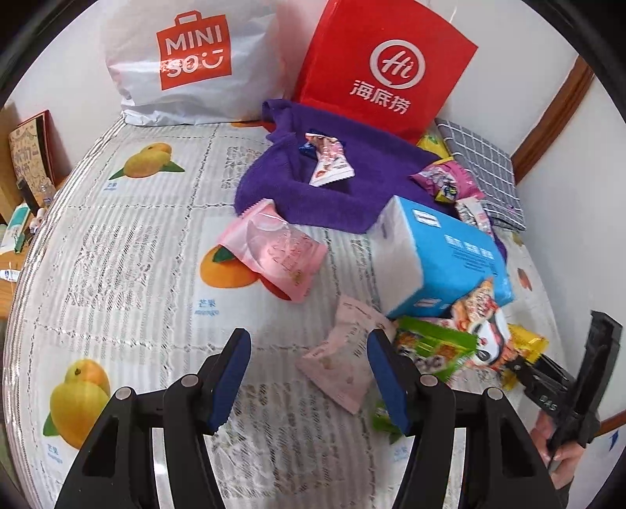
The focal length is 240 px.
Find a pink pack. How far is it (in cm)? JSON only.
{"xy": [272, 248], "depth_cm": 16.7}
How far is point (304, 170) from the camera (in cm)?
24.6
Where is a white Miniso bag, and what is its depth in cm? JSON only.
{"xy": [233, 71], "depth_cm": 19.6}
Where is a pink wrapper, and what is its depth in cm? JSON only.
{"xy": [337, 366], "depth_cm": 14.0}
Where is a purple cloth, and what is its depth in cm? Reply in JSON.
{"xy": [383, 161], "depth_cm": 32.5}
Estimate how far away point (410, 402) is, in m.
0.07
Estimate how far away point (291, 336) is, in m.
0.16
